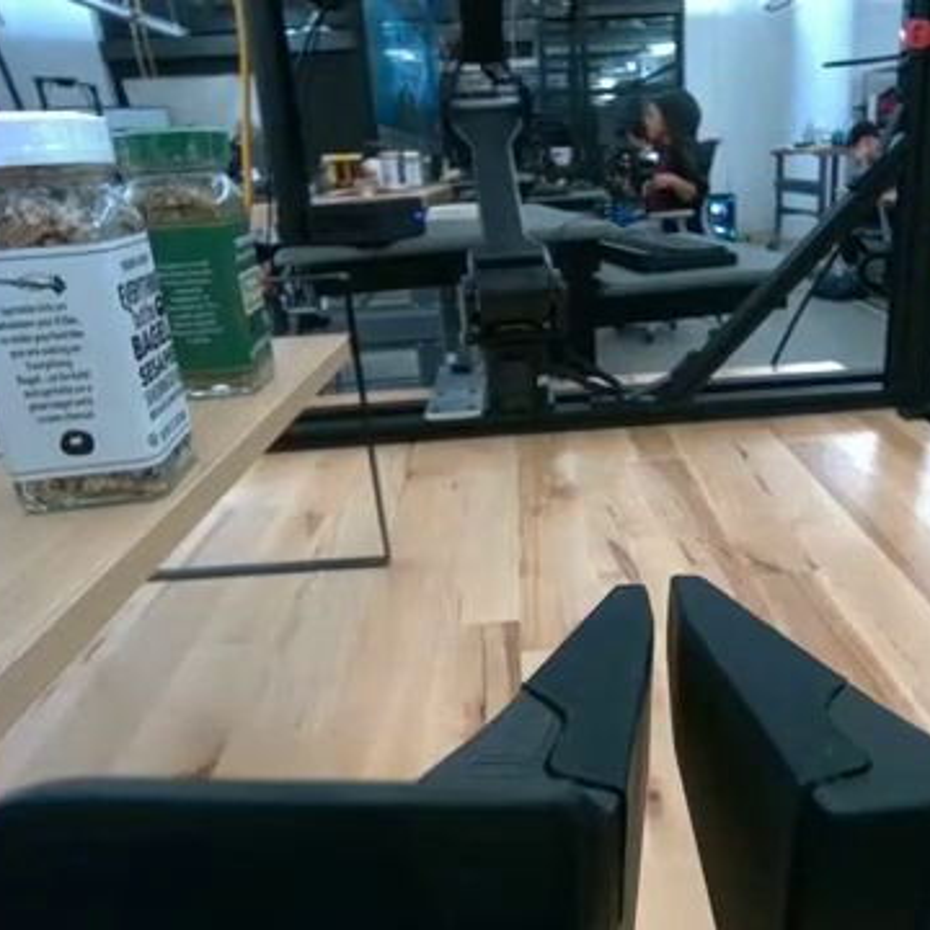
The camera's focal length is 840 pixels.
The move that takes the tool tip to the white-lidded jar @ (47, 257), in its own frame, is 0.156 m to the left, 0.034 m up and 0.131 m forward.
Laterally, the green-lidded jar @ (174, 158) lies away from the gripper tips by 0.186 m to the left.
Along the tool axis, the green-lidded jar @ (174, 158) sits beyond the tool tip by 0.275 m.
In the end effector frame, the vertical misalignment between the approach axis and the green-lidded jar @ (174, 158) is 0.060 m up.
